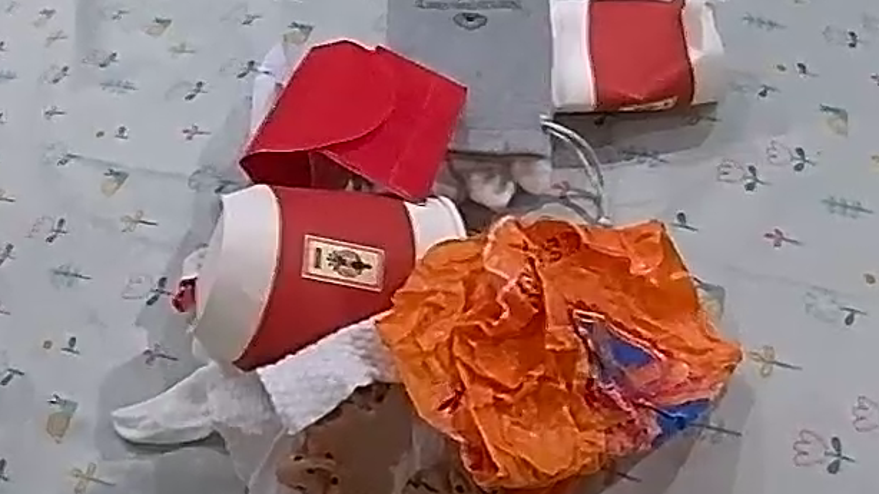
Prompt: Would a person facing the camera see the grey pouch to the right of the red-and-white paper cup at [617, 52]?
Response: yes

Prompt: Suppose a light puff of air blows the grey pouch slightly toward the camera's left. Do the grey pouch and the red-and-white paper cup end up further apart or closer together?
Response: further apart

